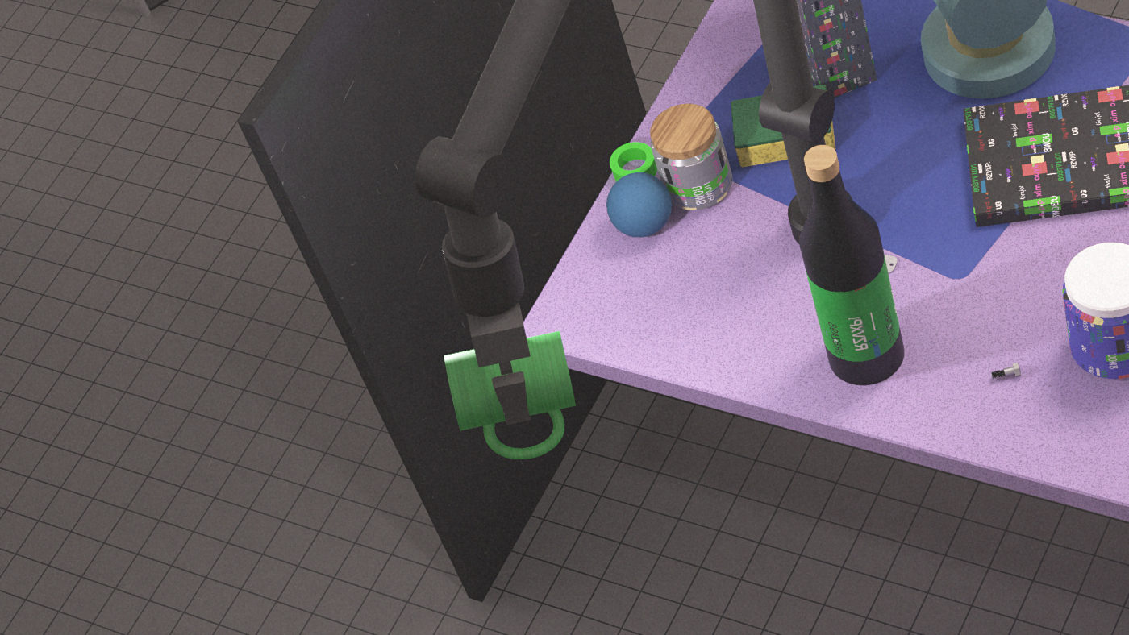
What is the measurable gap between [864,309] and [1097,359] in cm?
22.8

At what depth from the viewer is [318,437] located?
138.09 inches

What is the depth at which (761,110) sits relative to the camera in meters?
2.564

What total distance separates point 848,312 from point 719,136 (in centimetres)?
31.7

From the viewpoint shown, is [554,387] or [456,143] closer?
[456,143]

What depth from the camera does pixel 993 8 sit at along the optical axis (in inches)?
105.45

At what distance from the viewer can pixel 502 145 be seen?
2.071m

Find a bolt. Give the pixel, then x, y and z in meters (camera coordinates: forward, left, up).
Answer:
[1007,371], at (2.536, -0.431, -0.053)

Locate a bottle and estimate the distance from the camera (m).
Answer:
(848, 278), 2.446 m

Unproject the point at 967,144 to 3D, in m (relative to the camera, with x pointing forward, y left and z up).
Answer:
(2.711, -0.419, 0.180)

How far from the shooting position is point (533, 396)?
2227 millimetres

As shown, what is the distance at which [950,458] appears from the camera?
2.503 meters

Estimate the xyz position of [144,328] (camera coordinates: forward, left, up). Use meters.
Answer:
(3.703, 0.597, -0.015)

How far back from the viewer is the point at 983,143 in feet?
8.879

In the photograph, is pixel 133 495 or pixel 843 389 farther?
pixel 133 495

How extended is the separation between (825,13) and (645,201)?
274mm

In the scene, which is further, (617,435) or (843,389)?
(617,435)

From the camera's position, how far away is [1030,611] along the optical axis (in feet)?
10.146

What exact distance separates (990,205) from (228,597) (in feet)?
4.028
